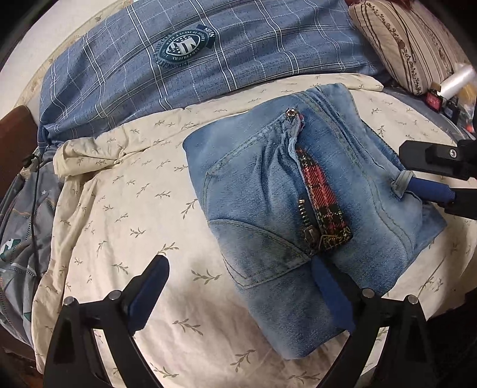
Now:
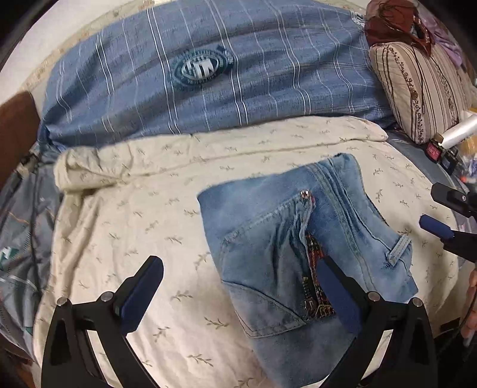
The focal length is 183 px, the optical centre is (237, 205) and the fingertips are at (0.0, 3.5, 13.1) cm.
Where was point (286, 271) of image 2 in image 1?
[278, 194]
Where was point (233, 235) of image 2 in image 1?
[216, 168]
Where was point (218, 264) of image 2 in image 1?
[203, 204]
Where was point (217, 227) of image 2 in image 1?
[200, 165]
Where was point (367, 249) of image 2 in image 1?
[372, 172]
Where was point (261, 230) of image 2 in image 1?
[246, 155]
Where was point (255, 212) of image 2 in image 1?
[238, 141]
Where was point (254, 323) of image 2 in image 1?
[246, 266]
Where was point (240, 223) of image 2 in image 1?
[223, 155]
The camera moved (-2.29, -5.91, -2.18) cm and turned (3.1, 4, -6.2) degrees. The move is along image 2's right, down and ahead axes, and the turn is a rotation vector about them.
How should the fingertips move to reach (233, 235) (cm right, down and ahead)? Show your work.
Match in image 1: (216, 168)
Lens distortion: small
Without the rotation = (216, 168) rotated by (-3.1, -4, 6.2) degrees = (207, 175)
Shift in y = 175 - 235 = -60 px
Pixels from centre = 175 - 205 = -30 px
Depth = (focal length * move down - pixels from centre * move ahead) / shift = (183 * (-5.91) - (-30) * (-2.18)) / (-60) = (-1081.53 - 65.4) / (-60) = -1146.93 / (-60) = 19.1 cm
Right of the camera = (x - centre x) * depth / focal length = (233 - 237) * 19.1 / 183 = -0.4 cm
Down from the camera = (y - centre y) * depth / focal length = (235 - 205) * 19.1 / 183 = 3.1 cm
Offset = (right, down, depth) - fingertips = (-0.4, 3.1, 19.1) - (0.0, 3.5, 13.1) = (-0.4, -0.4, 6.0) cm
Between the fingers? no
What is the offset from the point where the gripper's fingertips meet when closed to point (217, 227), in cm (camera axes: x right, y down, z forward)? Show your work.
Match in image 1: (200, 165)
Lens distortion: small
Without the rotation = (200, 165) rotated by (-3.1, -4, 6.2) degrees = (191, 170)
Shift in y = 170 - 227 = -57 px
Pixels from centre = 170 - 205 = -35 px
Depth = (focal length * move down - pixels from centre * move ahead) / shift = (183 * (-5.91) - (-35) * (-2.18)) / (-57) = (-1081.53 - 76.3) / (-57) = -1157.83 / (-57) = 20.3 cm
Right of the camera = (x - centre x) * depth / focal length = (217 - 237) * 20.3 / 183 = -2.2 cm
Down from the camera = (y - centre y) * depth / focal length = (227 - 205) * 20.3 / 183 = 2.4 cm
Offset = (right, down, depth) - fingertips = (-2.2, 2.4, 20.3) - (0.0, 3.5, 13.1) = (-2.2, -1.1, 7.2) cm
Between the fingers? no
